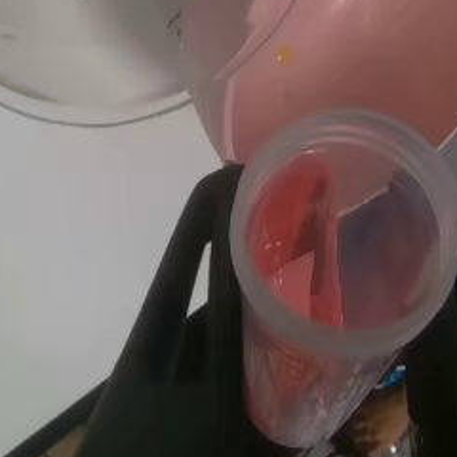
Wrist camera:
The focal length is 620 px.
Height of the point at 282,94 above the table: 16 millimetres
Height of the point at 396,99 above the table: 46 millimetres
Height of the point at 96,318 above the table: 0 millimetres
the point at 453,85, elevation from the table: 62 millimetres
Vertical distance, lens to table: 197 millimetres
